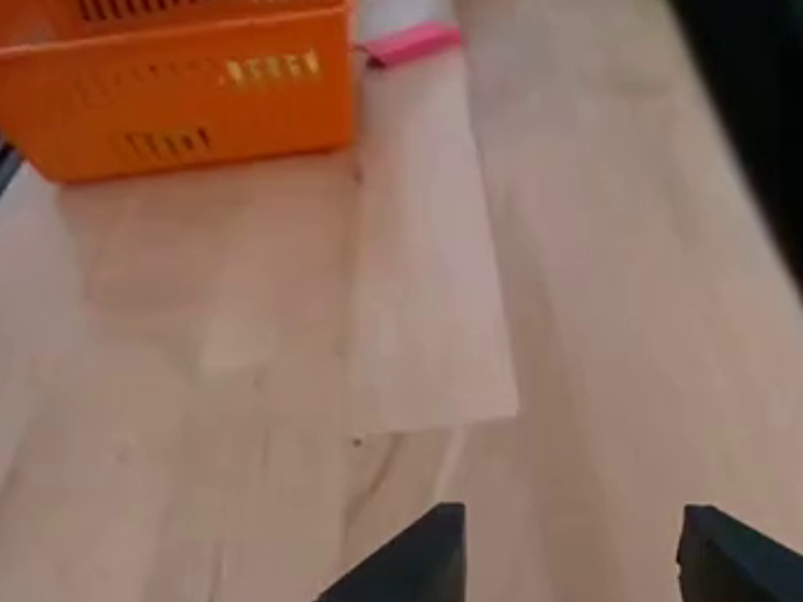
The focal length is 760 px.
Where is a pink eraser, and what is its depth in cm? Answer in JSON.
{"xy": [409, 45], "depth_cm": 37.1}
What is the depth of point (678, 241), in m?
0.251
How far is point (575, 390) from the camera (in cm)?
20.7
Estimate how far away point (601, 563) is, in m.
0.170
